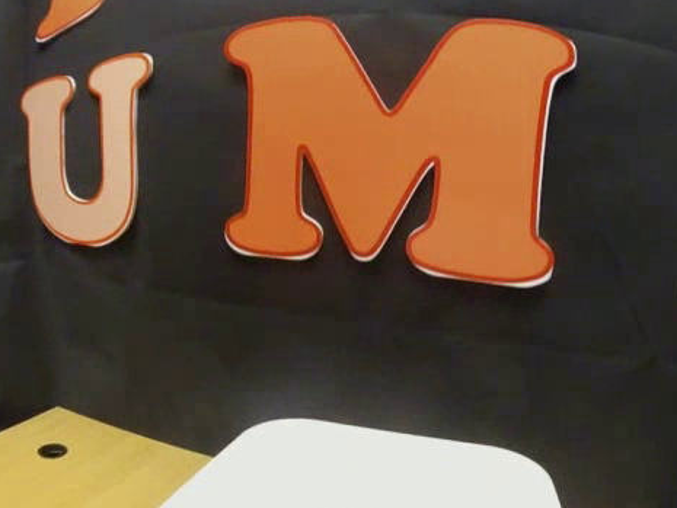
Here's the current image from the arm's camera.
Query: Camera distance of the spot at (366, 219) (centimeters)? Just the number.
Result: 49
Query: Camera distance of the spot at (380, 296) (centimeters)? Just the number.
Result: 51
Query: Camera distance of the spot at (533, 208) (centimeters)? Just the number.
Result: 43
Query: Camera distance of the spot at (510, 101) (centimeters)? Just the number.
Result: 42
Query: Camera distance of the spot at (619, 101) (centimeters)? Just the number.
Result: 38
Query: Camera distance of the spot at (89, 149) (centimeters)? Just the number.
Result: 61
